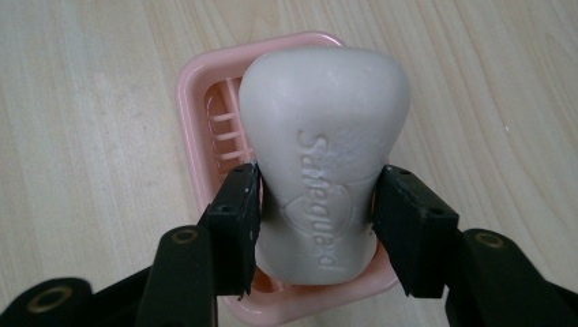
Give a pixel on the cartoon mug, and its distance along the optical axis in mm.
No cartoon mug in view, so I can't say.
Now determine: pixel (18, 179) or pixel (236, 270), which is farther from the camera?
Pixel (18, 179) is the more distant one.
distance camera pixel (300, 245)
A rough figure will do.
93 millimeters, roughly.
